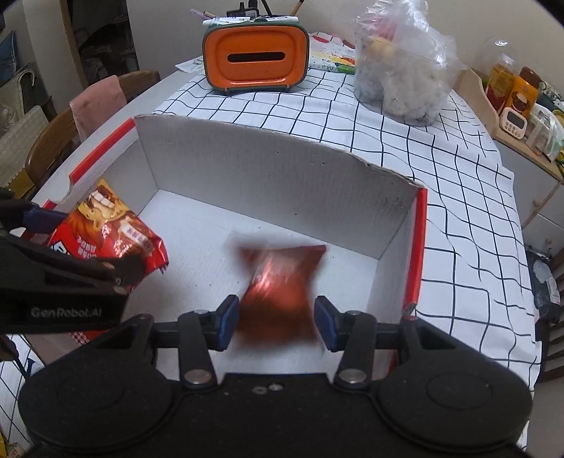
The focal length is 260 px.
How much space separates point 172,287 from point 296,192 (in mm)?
145

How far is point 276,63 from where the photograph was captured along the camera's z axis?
0.395 m

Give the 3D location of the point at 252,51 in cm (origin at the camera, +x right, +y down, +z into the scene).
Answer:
(-4.2, -32.7, 36.9)

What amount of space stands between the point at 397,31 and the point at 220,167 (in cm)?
35.2

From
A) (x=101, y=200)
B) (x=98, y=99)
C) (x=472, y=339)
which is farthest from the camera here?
(x=98, y=99)

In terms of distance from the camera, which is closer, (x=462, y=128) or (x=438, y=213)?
(x=438, y=213)

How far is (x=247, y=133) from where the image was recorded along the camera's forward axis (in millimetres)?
198

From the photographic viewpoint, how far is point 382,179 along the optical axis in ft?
0.585

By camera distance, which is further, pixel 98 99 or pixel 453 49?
pixel 98 99

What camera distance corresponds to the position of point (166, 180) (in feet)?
0.926

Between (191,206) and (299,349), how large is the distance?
0.624ft

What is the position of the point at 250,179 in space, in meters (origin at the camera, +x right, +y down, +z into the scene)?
(-0.023, -0.055, 0.235)

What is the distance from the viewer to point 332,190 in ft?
0.681

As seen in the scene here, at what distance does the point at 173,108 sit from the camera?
1.332ft

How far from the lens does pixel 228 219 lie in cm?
27.6

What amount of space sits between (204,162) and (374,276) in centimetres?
19.8

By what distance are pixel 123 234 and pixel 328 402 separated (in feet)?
0.507

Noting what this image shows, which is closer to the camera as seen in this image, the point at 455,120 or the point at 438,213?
the point at 438,213

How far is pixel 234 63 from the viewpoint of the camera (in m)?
0.385

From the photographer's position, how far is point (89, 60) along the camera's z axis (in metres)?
2.012

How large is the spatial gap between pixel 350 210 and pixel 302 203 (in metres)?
0.044

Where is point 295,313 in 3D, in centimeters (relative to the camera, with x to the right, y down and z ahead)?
(1.7, 6.4, 22.2)

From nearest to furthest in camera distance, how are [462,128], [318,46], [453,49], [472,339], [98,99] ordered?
1. [472,339]
2. [453,49]
3. [462,128]
4. [98,99]
5. [318,46]
